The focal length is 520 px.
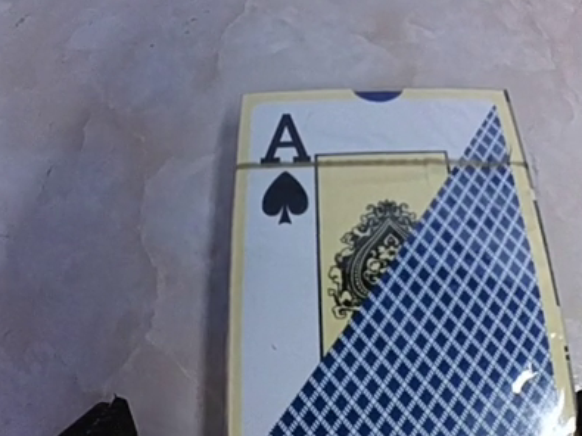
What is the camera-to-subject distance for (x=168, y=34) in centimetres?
16.1

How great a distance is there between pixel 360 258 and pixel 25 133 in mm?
112

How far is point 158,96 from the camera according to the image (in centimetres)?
14.9

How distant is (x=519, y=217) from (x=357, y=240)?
0.034 m

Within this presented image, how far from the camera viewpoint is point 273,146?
11.3 cm

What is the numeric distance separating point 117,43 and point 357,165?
101 millimetres

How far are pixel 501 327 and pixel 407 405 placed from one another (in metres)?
0.023

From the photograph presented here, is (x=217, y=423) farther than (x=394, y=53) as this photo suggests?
No

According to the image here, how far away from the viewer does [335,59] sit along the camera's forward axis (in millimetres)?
151

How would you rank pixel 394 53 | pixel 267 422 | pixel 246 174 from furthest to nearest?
pixel 394 53 > pixel 246 174 > pixel 267 422

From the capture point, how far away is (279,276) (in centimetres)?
9.9

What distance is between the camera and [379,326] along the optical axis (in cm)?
9.3

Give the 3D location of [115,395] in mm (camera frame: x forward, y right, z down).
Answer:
(110, -40, 41)

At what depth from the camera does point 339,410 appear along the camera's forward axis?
0.286 feet

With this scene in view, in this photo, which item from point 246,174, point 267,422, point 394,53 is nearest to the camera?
point 267,422

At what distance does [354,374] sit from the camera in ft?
0.294

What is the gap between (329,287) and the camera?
9.7 centimetres

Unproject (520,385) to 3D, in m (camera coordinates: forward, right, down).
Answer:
(0.086, 0.041, 0.031)

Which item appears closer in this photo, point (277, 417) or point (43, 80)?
point (277, 417)

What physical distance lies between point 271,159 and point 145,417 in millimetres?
64

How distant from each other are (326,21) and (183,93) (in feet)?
0.169

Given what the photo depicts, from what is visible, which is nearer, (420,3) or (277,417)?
(277,417)

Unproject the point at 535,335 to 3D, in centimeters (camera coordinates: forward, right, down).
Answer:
(8.9, 4.6, 2.3)
